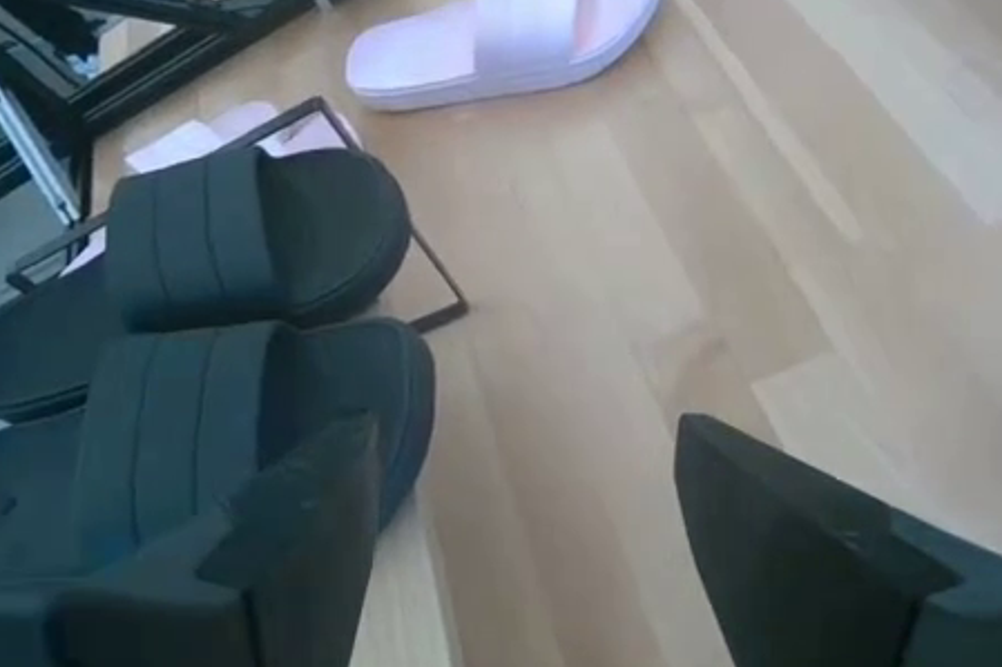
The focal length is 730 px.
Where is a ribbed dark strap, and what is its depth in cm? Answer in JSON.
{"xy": [190, 275], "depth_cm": 28.6}
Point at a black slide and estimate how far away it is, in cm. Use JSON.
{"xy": [255, 237], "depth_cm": 28.7}
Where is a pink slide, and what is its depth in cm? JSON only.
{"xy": [559, 14], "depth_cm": 50.1}
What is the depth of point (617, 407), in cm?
40.6
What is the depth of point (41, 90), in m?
0.740
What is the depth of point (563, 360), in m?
0.433
